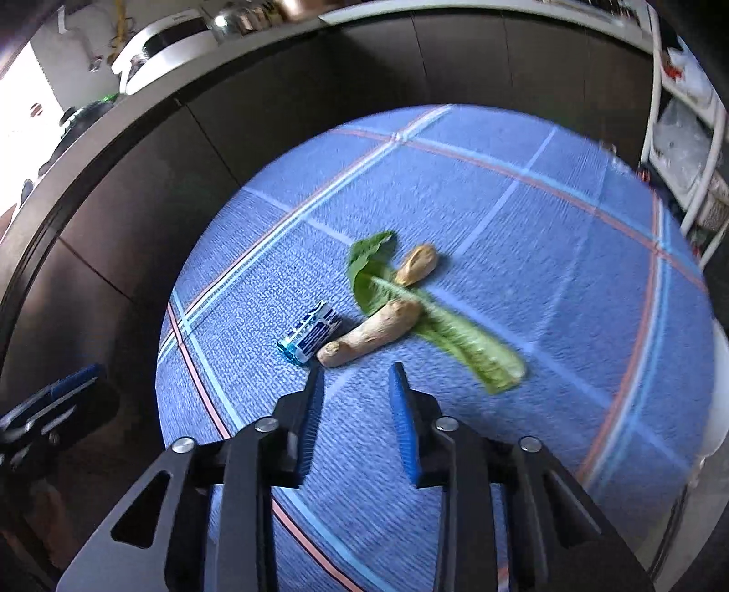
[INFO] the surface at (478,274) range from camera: 17.9cm.
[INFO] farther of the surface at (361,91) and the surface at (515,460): The surface at (361,91).
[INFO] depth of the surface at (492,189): 21.6cm.
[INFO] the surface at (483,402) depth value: 13.6cm.
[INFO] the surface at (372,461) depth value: 13.6cm.
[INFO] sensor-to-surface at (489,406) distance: 13.3cm.
